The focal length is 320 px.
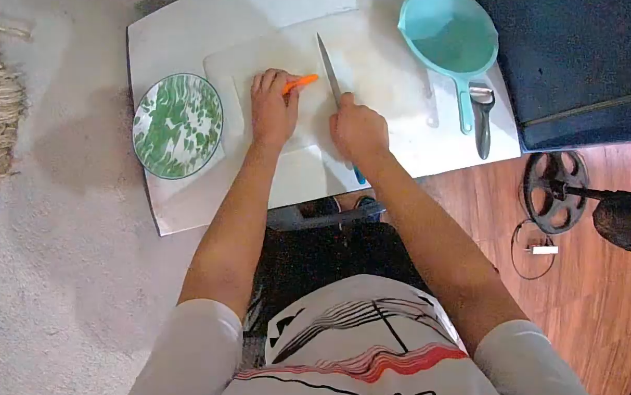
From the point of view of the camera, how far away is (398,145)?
22.81 inches

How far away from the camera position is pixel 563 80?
0.555m

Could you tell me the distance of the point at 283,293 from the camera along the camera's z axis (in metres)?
0.584

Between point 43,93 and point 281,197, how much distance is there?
505mm

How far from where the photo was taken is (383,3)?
56.1 centimetres

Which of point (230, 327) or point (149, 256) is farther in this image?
point (149, 256)

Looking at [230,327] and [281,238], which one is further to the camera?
[281,238]

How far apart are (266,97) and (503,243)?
53.90 inches

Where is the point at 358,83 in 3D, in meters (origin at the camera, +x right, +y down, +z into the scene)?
(0.082, -0.216, 0.575)

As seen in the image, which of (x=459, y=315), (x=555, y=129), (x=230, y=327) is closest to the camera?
(x=230, y=327)

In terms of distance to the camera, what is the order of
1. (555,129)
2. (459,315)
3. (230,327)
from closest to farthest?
(230,327), (459,315), (555,129)

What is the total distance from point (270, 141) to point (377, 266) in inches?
11.47

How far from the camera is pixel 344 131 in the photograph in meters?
0.513

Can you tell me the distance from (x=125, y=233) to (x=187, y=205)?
0.487ft

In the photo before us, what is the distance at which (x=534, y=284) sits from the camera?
1.358 m

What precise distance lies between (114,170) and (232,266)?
412 mm

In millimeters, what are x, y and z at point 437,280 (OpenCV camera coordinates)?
(156, 101, 373)

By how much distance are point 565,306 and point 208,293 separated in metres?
1.888

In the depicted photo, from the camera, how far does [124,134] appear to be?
0.614 metres

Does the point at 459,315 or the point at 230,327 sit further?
the point at 459,315

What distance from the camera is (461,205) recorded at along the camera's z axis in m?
1.384

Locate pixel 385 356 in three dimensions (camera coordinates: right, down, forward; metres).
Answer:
(0.071, 0.155, 0.282)

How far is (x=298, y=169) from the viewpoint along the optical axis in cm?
59.2
